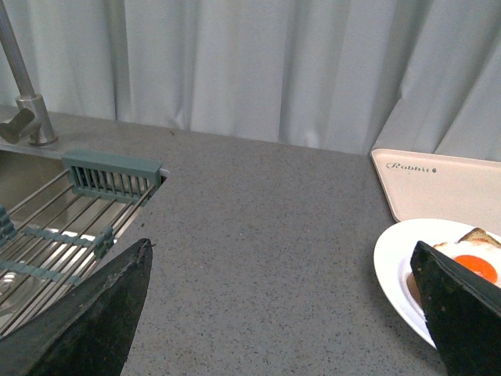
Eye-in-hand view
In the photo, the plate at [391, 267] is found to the right of the gripper.
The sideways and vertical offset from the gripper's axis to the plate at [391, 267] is 0.159 meters right and 0.199 meters down.
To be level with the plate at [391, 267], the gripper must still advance 0.200 meters.
